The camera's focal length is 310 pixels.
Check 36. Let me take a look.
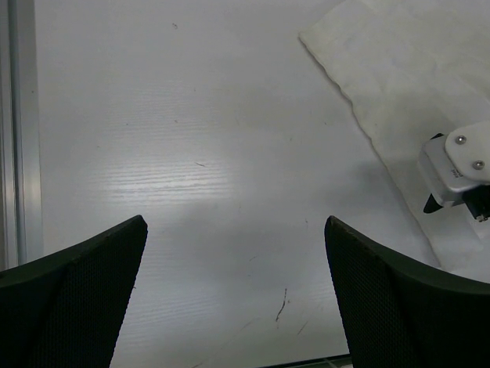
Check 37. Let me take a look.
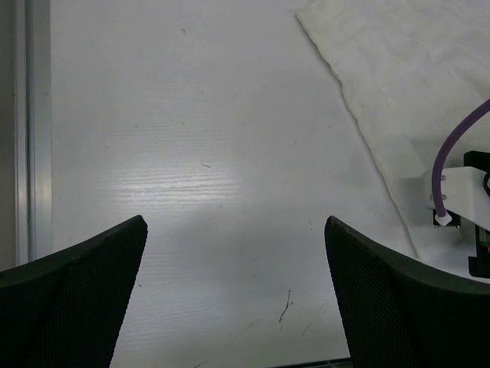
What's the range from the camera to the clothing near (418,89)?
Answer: 414 millimetres
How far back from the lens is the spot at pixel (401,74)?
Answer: 413 millimetres
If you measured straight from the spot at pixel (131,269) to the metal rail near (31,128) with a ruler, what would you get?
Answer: 319 millimetres
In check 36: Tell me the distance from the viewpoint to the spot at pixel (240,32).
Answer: 384 millimetres
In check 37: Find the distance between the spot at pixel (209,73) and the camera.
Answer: 383 millimetres
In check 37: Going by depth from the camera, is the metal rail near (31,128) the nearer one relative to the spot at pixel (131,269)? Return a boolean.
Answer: false
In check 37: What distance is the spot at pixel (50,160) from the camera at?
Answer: 352 millimetres
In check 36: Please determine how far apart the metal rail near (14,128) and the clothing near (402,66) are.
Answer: 487 millimetres
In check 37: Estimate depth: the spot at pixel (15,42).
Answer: 361 millimetres
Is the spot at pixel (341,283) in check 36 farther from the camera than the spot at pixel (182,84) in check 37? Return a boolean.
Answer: false
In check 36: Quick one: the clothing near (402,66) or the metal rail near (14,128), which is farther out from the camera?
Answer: the clothing
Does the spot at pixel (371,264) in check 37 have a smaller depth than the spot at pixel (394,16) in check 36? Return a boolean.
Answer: true
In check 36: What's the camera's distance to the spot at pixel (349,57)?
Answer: 402 millimetres
